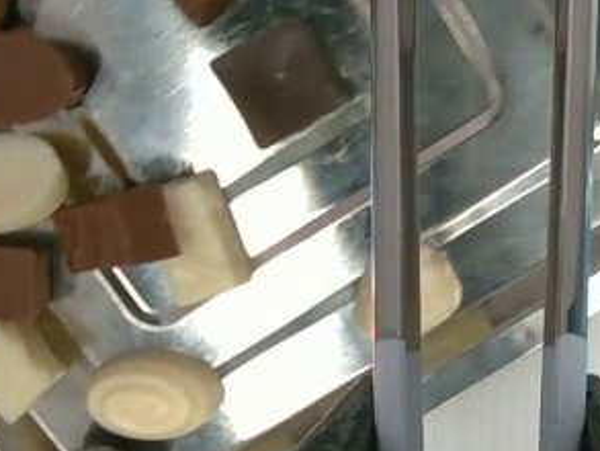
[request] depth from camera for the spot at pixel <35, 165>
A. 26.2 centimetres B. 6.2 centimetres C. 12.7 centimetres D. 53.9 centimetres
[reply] A
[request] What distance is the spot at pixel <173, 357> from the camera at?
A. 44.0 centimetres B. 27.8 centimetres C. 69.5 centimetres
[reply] B
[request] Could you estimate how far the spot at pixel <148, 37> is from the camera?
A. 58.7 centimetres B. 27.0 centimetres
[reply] B
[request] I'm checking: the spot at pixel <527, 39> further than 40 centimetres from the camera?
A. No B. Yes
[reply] A
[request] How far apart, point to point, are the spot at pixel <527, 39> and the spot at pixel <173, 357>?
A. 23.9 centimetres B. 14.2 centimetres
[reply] B
